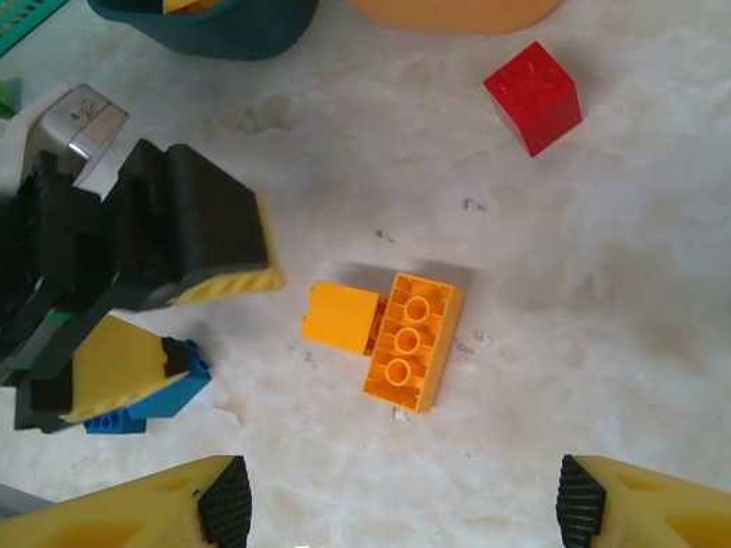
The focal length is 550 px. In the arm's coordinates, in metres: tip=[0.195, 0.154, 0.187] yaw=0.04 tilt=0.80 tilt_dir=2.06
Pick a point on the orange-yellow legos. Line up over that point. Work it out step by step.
Orange-yellow legos: pixel (395, 334)
Going straight down, the gripper lands at: (558, 440)
Error right in the image ~ -0.076 m
Error up in the image ~ 0.052 m
Image right, in the arm's axes = (cos(yaw), sin(yaw)) = (cos(0.04), sin(0.04)) = (0.999, 0.040)
Image up, in the arm's axes = (-sin(yaw), cos(yaw)) = (-0.040, 0.999)
Move = error right * image right + error up * image up = -0.076 * (0.999, 0.040) + 0.052 * (-0.040, 0.999) = (-0.078, 0.049) m
New position = tip + move = (0.195, 0.154) + (-0.078, 0.049) = (0.117, 0.203) m
Length of the move = sqrt((-0.078)**2 + 0.049**2) = 0.092 m
Lined up already (within 0.02 m)? 0.092 >= 0.02, so no
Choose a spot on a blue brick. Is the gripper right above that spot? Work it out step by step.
Blue brick: pixel (172, 399)
Going straight down, the gripper lands at: (558, 440)
Error right in the image ~ -0.220 m
Error up in the image ~ 0.022 m
Image right, in the arm's axes = (cos(yaw), sin(yaw)) = (cos(0.04), sin(0.04)) = (0.999, 0.040)
Image up, in the arm's axes = (-sin(yaw), cos(yaw)) = (-0.040, 0.999)
Move = error right * image right + error up * image up = -0.220 * (0.999, 0.040) + 0.022 * (-0.040, 0.999) = (-0.221, 0.013) m
New position = tip + move = (0.195, 0.154) + (-0.221, 0.013) = (-0.026, 0.167) m
Length of the move = sqrt((-0.221)**2 + 0.013**2) = 0.221 m
Lined up (within 0.02 m)? 0.221 >= 0.02, so no
